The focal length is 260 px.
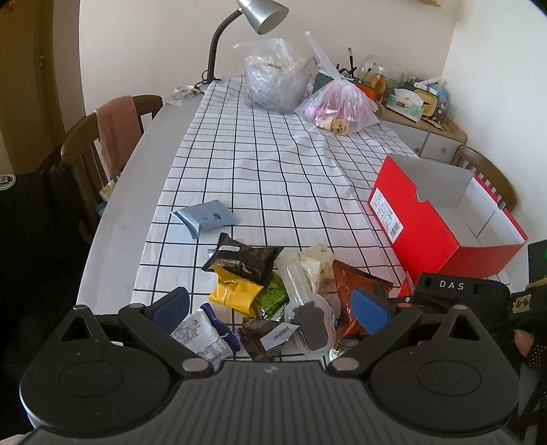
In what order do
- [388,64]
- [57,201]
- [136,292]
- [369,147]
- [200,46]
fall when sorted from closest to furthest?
[136,292]
[57,201]
[369,147]
[200,46]
[388,64]

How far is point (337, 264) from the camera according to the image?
0.291 metres

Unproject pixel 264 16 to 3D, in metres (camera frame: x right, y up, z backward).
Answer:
(-0.019, 0.641, -0.581)

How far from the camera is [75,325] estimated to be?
0.066m

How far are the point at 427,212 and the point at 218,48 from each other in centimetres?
101.1

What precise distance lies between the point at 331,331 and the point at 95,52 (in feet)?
4.222

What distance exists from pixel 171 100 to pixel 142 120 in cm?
13.5

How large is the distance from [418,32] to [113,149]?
1.475 metres

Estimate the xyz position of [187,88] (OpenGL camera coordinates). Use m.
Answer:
(-0.314, 0.524, -0.822)

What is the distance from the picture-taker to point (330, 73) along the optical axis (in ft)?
1.938

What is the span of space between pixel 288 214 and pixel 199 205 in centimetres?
14.0

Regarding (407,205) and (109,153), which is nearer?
(407,205)

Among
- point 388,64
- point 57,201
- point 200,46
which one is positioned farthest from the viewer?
point 388,64

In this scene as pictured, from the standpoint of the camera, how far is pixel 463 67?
868mm

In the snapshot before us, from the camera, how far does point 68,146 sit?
48.0 cm

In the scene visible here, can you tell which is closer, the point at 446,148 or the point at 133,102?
the point at 133,102

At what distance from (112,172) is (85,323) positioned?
2.730 ft

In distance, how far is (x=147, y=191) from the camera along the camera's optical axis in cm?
40.1

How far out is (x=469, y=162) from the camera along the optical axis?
0.946 m

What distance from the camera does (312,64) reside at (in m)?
0.709

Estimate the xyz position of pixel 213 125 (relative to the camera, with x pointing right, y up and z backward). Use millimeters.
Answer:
(-149, 270, -621)

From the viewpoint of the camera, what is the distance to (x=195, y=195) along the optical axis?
1.337 ft
